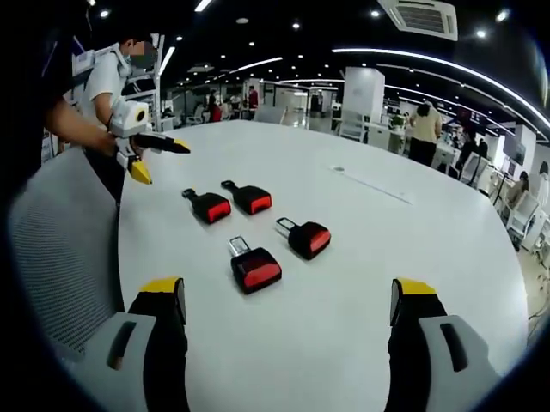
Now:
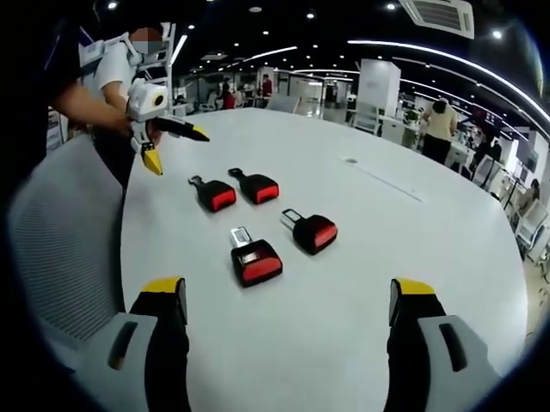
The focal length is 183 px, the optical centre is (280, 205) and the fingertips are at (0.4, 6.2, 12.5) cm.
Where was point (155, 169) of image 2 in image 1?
[144, 179]
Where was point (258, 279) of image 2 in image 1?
[258, 285]
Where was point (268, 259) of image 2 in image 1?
[268, 266]
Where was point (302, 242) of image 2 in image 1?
[298, 248]
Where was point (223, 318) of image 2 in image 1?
[226, 324]
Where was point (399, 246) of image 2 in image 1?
[390, 249]
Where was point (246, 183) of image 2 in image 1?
[239, 194]
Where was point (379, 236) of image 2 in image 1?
[371, 240]
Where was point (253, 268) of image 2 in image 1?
[254, 275]
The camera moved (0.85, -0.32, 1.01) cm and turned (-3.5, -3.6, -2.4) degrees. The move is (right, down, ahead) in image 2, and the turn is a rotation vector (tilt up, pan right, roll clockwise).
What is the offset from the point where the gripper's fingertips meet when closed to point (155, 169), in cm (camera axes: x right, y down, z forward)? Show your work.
Same point in image 1: (144, 179)
Lens distortion: too large to triangulate
Depth ≈ 24.2 cm
Right of the camera ≈ -20.2 cm
Down from the camera ≈ -5.9 cm
From the fingertips = (right, down, depth) - fingertips = (-20.2, -5.9, 24.2) - (0.4, 6.2, 12.5) = (-20.6, -12.1, 11.7) cm
Between the fingers? no
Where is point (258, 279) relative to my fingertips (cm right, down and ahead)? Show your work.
Same point in image 1: (258, 285)
Lens distortion: small
With the camera's turn undone = (258, 285) rotated by (3.5, 3.6, 2.4) degrees = (267, 271)
Shift in x = 267 - 258 = 9 px, too small to triangulate
Depth ≈ 19.1 cm
Right of the camera ≈ -2.5 cm
Down from the camera ≈ 8.3 cm
From the fingertips = (right, down, depth) - fingertips = (-2.5, 8.3, 19.1) - (0.4, 6.2, 12.5) = (-2.9, 2.1, 6.6) cm
Between the fingers? no
